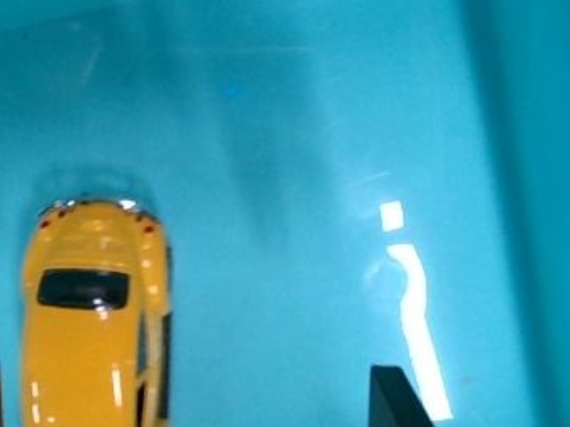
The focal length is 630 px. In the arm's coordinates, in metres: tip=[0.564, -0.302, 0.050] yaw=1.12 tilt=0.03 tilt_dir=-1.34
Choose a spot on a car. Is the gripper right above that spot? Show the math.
Car: pixel (97, 356)
Spot straight below the gripper: (203, 303)
Offset right in the picture ≈ -0.029 m
Offset up in the picture ≈ -0.003 m
Picture right, in the arm's axes = (cos(yaw), sin(yaw)) = (cos(1.12), sin(1.12)) = (0.436, 0.900)
Picture up, in the arm's axes = (-sin(yaw), cos(yaw)) = (-0.900, 0.436)
Move = offset right · picture right + offset up · picture up = -0.029 · (0.436, 0.900) + (-0.003) · (-0.900, 0.436) = (-0.010, -0.027) m
New position = tip + move = (0.564, -0.302) + (-0.010, -0.027) = (0.554, -0.329) m
Distance to move = √((-0.010)² + (-0.027)²) = 0.029 m
Lined up (within 0.02 m)? 0.029 ≥ 0.02, so no
